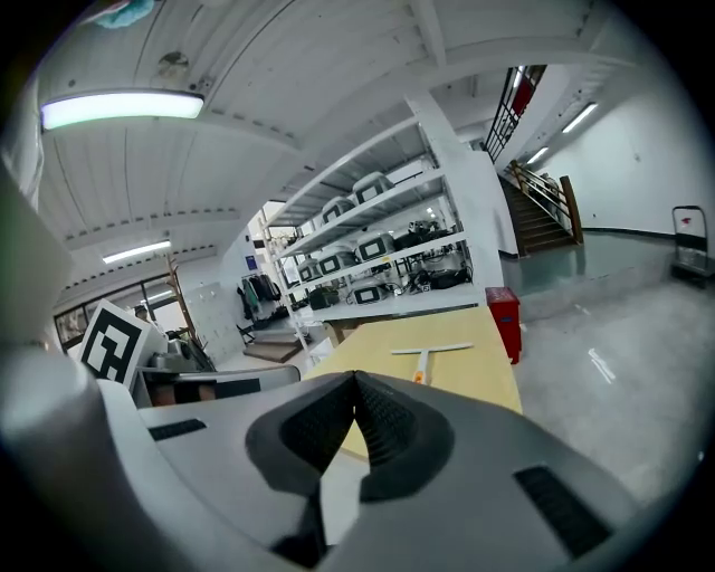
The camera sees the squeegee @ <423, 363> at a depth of 0.38m.
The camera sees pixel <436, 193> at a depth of 1.34m.
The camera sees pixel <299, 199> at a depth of 1.51m.
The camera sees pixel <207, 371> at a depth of 1.03m.
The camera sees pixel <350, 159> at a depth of 1.09m.
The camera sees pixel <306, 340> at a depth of 2.92m.
